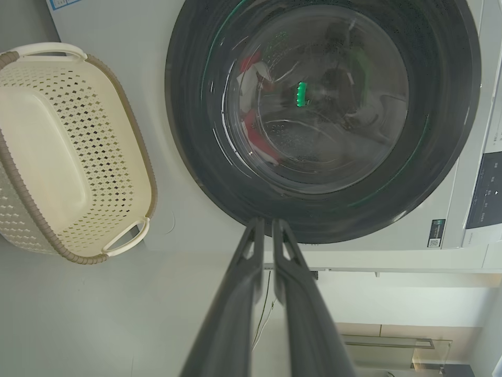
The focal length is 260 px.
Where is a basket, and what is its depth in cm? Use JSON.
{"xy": [38, 130], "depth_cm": 40.9}
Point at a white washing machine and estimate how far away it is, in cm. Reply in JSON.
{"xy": [338, 115], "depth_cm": 46.2}
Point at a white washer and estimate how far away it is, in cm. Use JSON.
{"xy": [119, 30], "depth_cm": 39.2}
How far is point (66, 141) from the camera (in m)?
0.437
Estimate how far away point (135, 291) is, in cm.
63.5
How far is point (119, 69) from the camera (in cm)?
41.7
